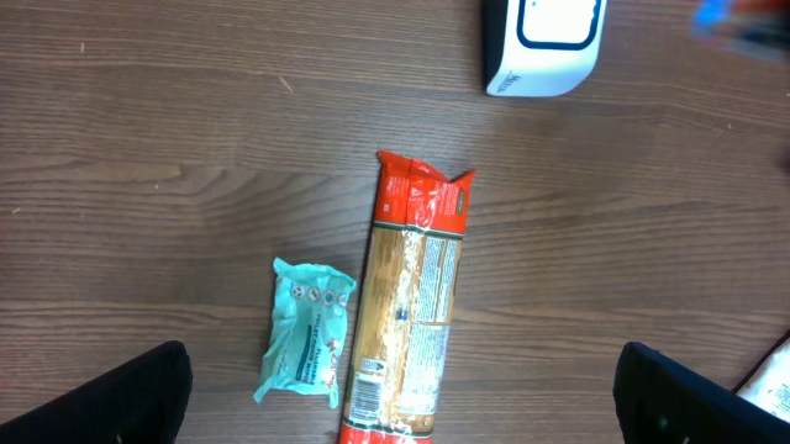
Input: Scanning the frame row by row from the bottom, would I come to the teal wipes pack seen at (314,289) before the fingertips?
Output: no
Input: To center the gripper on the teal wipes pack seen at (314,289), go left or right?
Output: left
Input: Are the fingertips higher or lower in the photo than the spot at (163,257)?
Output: lower
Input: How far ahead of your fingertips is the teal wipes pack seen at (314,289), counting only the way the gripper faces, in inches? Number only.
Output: 8.7
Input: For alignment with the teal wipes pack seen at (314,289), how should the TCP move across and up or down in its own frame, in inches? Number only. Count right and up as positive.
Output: -2.9, -5.3
